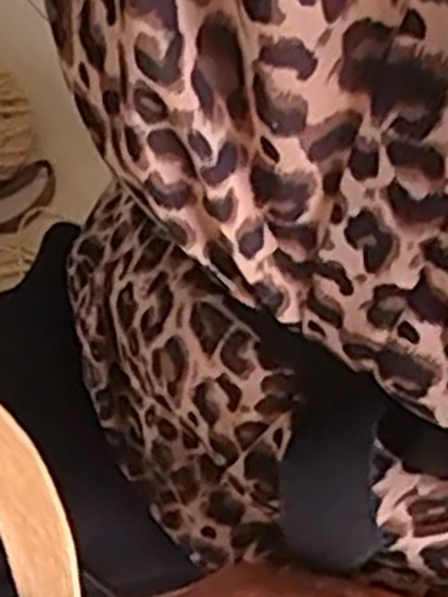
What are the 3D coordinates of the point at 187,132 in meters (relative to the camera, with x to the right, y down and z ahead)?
(-0.008, -0.038, 0.221)

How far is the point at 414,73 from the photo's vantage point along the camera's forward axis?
0.194m

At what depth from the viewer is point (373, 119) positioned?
20.7 cm

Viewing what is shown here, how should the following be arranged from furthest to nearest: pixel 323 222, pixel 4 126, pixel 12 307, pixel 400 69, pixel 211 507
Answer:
pixel 4 126
pixel 12 307
pixel 211 507
pixel 323 222
pixel 400 69

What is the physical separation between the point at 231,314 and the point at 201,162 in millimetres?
112

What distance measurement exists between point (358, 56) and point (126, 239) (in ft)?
0.648

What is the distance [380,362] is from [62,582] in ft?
0.336

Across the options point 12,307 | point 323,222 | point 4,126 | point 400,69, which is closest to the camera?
point 400,69

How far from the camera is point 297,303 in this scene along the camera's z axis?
0.874ft

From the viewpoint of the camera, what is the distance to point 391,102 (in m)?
0.201

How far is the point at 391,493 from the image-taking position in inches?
12.02

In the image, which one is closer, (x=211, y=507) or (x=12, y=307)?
(x=211, y=507)

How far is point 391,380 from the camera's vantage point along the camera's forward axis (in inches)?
10.11

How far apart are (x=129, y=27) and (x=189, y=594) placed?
0.160m

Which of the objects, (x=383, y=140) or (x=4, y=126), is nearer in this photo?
(x=383, y=140)

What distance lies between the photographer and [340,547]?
1.021 ft

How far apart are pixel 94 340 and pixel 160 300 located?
66 millimetres

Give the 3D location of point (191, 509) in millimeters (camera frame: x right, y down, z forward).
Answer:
(-13, 85, 386)

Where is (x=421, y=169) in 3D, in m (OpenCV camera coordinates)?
(0.041, -0.027, 0.207)

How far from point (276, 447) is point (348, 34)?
15.4 centimetres

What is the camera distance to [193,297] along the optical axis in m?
0.338

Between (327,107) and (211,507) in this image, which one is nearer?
(327,107)

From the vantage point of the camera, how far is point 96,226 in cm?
45.3
